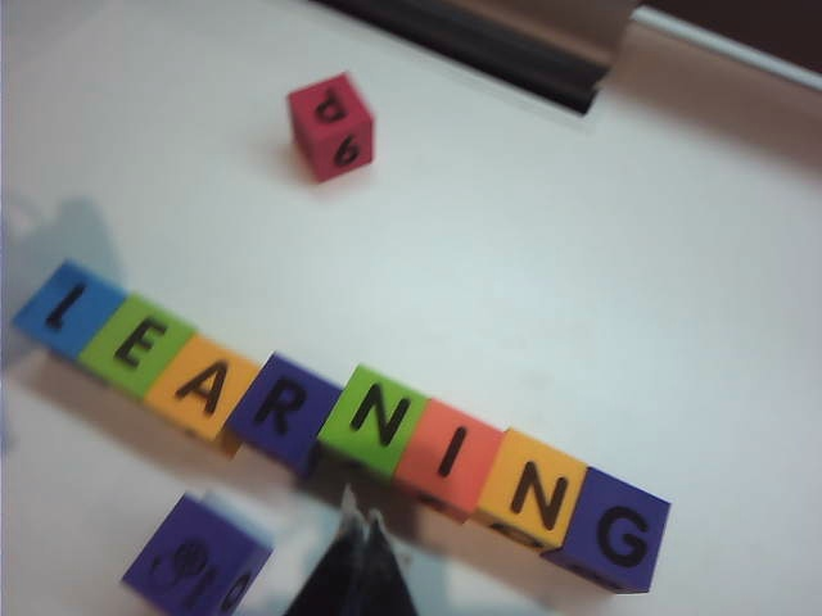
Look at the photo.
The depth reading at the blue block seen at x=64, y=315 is 369 mm.
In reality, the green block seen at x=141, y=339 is 49 mm wide.
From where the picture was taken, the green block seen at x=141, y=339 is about 364 mm away.
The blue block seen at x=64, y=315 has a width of 51 mm.
